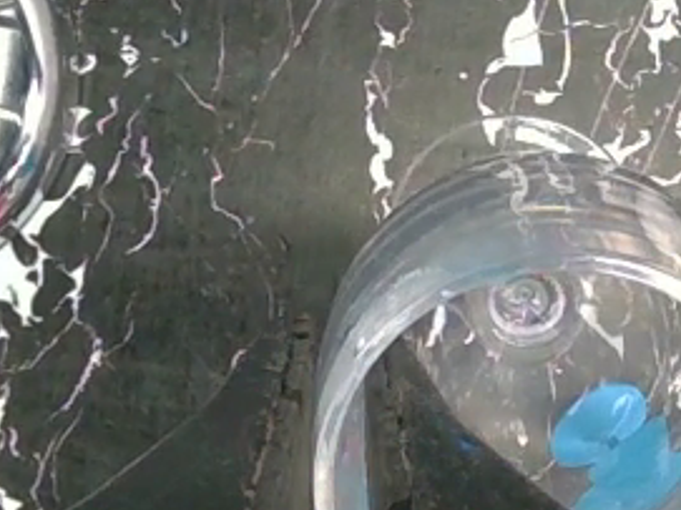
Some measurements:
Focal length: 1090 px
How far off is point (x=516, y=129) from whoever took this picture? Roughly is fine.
15 inches

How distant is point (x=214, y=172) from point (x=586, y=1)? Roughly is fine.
5 inches

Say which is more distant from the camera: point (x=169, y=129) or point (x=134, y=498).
point (x=169, y=129)

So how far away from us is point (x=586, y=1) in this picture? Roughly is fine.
14 inches

